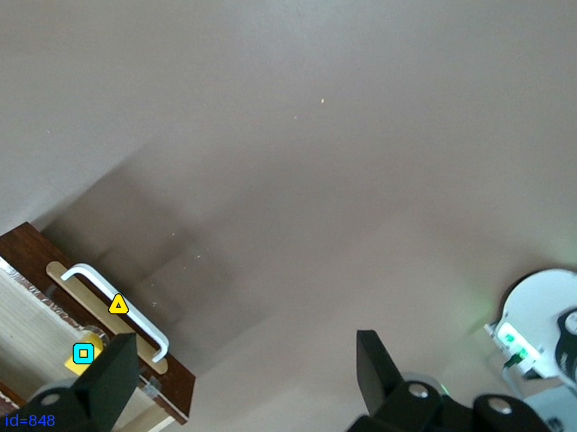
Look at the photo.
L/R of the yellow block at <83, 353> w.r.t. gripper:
left
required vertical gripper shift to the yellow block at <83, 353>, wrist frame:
down: 16 cm
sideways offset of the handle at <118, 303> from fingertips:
left: 18 cm
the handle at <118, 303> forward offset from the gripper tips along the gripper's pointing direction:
29 cm
